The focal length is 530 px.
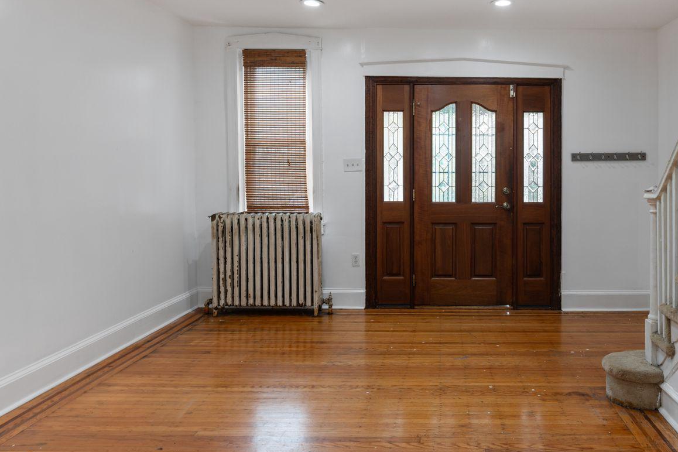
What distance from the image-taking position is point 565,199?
473 centimetres

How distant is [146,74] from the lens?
14.5 ft

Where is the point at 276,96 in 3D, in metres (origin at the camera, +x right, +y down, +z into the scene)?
(-0.56, -1.25, 5.11)

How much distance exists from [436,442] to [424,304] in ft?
8.49

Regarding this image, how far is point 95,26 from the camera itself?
379 cm

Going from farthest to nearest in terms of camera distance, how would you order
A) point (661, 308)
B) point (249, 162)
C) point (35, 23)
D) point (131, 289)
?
point (249, 162) > point (131, 289) > point (35, 23) > point (661, 308)

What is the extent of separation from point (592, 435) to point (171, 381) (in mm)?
2501

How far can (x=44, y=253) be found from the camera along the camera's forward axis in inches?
137

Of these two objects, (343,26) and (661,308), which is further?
(343,26)

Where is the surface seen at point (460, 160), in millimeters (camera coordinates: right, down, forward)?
(1183, -627, 4901)

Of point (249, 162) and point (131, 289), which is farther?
point (249, 162)

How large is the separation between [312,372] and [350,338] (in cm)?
74

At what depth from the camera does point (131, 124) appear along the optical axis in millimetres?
4233

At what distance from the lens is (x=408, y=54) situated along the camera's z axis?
4.85 meters

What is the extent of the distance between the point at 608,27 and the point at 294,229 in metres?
3.48

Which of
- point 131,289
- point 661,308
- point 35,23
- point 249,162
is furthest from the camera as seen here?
point 249,162

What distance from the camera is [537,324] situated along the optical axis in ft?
14.6

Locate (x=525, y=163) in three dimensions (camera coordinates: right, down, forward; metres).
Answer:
(1.80, -0.59, 4.79)

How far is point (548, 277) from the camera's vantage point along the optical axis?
4865 millimetres

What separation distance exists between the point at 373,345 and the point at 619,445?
199cm

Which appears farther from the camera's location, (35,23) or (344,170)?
(344,170)

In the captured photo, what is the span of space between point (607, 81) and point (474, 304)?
2508mm

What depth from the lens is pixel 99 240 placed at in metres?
3.95
